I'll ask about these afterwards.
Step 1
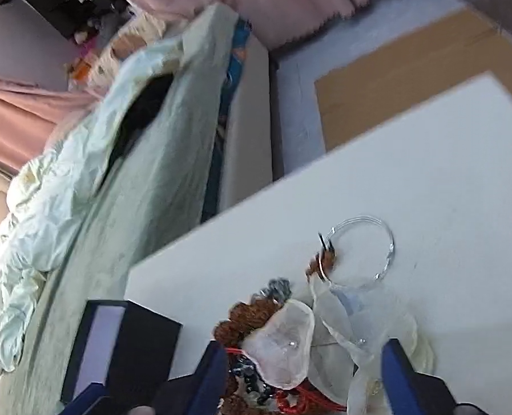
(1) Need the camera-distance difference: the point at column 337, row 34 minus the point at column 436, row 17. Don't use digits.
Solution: Thirty-nine centimetres
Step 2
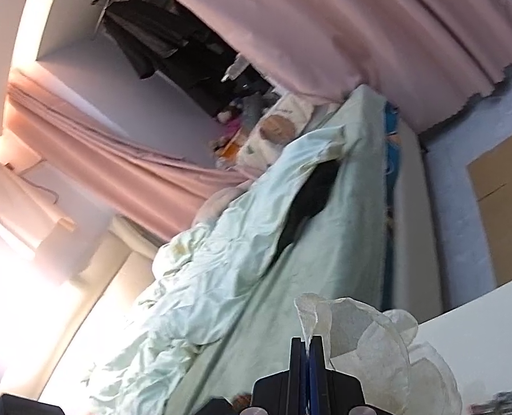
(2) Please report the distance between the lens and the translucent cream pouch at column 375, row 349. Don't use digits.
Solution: Thirteen centimetres
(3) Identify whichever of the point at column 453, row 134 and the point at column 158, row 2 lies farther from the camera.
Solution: The point at column 158, row 2
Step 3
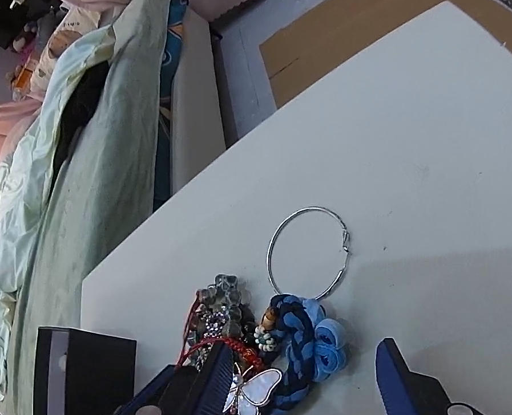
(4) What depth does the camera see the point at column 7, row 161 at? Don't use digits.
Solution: One hundred twenty-five centimetres
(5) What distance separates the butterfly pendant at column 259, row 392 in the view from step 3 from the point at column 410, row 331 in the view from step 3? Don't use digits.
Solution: Eight centimetres
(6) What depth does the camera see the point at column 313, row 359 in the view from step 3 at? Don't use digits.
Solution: Fourteen centimetres
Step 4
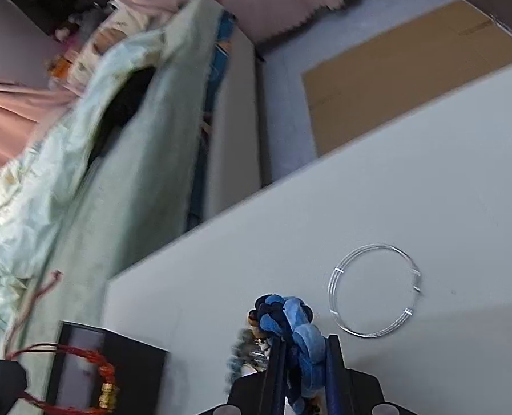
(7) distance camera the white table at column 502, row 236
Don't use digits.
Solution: Fourteen centimetres
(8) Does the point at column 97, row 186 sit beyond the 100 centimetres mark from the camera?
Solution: No
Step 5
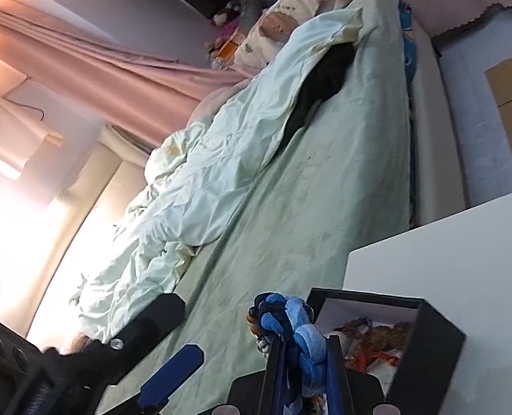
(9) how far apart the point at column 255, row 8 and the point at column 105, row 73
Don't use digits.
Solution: One hundred seven centimetres
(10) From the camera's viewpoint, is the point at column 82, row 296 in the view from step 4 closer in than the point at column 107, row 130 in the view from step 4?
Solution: Yes
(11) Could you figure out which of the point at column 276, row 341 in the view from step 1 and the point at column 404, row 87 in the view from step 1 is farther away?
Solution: The point at column 404, row 87 in the view from step 1
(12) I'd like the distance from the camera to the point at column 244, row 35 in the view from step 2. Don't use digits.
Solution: One hundred forty-four centimetres
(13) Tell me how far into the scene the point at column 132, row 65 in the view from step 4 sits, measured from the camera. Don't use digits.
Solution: Seventy-five centimetres
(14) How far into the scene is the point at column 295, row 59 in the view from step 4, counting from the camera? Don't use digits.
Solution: One hundred forty centimetres
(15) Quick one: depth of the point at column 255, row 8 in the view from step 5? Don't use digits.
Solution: Two hundred fourteen centimetres
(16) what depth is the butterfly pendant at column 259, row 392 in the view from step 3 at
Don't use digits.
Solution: Fifteen centimetres
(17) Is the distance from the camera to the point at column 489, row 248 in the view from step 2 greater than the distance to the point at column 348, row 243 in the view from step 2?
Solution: Yes
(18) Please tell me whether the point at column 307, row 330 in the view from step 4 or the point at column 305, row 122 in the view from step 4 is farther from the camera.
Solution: The point at column 305, row 122 in the view from step 4
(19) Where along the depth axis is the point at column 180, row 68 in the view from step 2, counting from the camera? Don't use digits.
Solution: Two hundred sixteen centimetres
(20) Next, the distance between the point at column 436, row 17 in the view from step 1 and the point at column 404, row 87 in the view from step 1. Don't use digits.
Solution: Forty-four centimetres
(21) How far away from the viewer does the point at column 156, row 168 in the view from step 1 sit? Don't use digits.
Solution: Sixty-two centimetres
